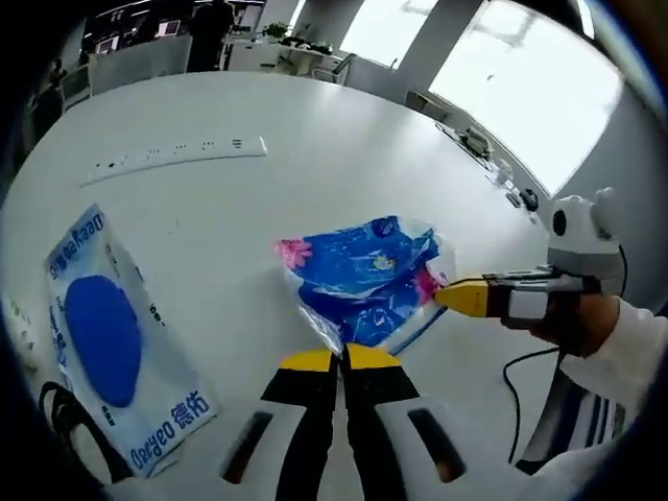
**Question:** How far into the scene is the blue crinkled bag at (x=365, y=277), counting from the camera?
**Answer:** 5.7 inches or so.

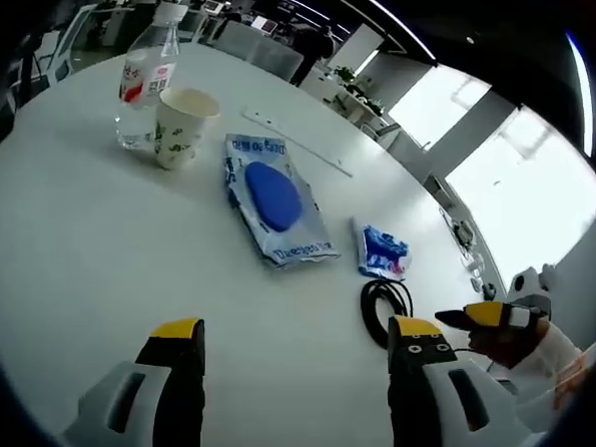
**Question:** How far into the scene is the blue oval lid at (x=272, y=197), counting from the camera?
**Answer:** 10.4 inches or so.

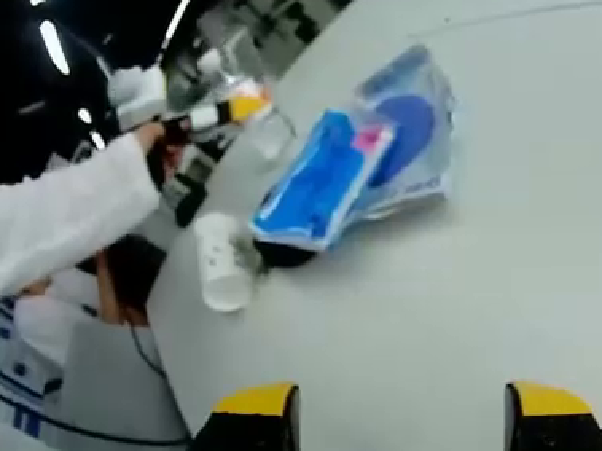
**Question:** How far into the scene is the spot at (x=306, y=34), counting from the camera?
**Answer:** 153.0 inches or so.

